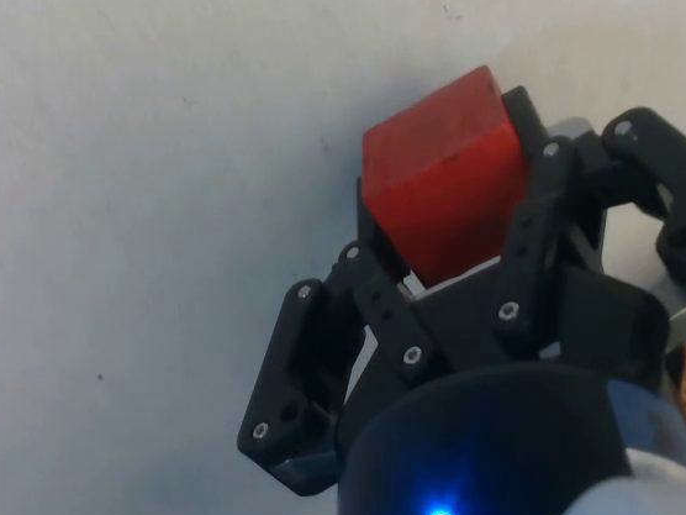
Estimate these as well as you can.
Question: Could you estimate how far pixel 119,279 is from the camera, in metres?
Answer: Roughly 0.348 metres.

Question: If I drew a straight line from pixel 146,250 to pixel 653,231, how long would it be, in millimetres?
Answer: Roughly 230 millimetres.

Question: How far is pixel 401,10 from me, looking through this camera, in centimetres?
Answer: Roughly 28.5 centimetres.

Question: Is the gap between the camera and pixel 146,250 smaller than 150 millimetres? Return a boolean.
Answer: False

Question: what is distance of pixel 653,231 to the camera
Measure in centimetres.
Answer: Roughly 34.0 centimetres.

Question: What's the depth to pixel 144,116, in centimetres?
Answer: Roughly 30.6 centimetres.

